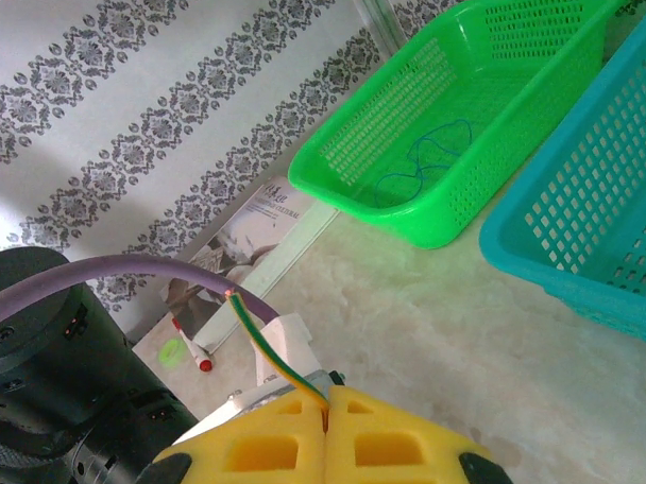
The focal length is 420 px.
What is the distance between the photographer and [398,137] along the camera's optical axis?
2.008 feet

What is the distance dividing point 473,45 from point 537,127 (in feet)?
0.825

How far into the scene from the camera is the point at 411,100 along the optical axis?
0.608 m

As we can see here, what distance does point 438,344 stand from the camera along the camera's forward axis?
37.3cm

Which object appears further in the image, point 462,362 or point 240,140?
point 240,140

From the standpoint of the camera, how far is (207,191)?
28.43 inches

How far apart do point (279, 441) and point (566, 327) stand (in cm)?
32.0

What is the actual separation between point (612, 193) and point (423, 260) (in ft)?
0.588

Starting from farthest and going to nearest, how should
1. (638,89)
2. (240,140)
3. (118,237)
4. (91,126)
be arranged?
(240,140) → (118,237) → (91,126) → (638,89)

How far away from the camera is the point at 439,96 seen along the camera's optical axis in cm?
62.5

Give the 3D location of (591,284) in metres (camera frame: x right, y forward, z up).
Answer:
(0.144, 0.223, -0.023)

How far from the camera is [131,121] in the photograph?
0.630 m

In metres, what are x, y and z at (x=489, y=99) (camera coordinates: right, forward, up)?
(0.225, 0.567, 0.193)

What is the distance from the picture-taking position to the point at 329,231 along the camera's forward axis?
1.904 feet

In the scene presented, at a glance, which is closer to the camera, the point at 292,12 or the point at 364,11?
the point at 292,12

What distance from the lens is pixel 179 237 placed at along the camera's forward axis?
0.722 m

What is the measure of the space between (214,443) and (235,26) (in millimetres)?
711

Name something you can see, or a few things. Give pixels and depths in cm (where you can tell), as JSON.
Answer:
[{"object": "pale marbled table", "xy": [459, 332], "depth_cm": 36.9}, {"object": "thin blue strand", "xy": [418, 170]}, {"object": "green basket", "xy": [405, 218], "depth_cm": 37.5}, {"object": "teal basket", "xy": [575, 204], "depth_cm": 31.8}, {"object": "yellow-green cable", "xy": [258, 338]}, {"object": "patterned wall", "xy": [139, 99], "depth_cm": 62.6}]
